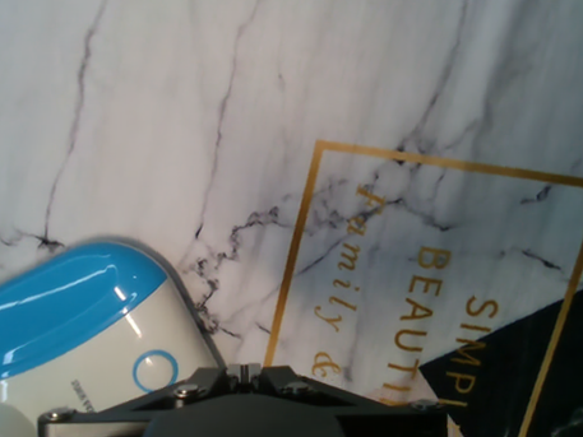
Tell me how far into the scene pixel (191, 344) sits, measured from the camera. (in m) 0.348m
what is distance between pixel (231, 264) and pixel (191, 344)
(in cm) 5.5cm
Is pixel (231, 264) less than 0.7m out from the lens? yep
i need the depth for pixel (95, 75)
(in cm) 34.0cm
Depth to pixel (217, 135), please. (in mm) 347mm
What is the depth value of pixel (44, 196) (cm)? 35.4cm
